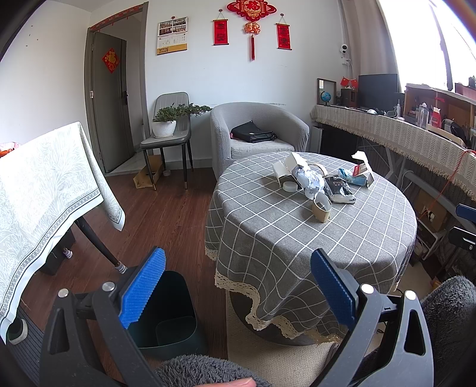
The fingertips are 0.078 m off the table.
